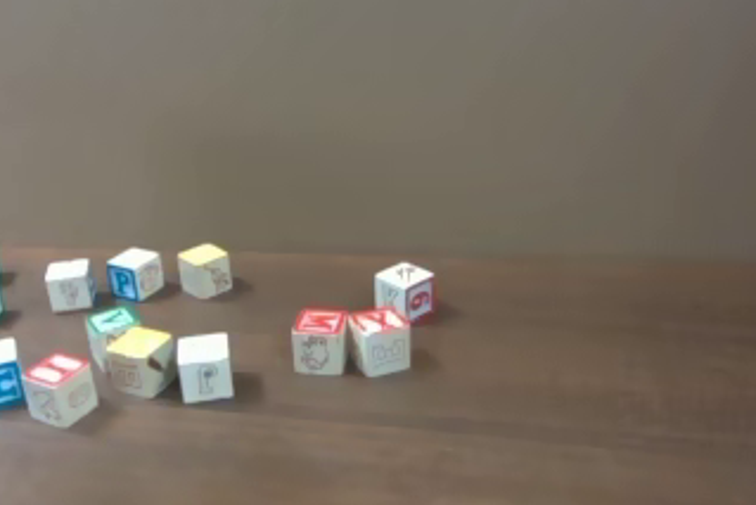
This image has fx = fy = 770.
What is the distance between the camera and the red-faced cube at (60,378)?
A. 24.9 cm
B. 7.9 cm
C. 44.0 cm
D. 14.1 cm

C

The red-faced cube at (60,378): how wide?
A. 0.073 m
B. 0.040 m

B

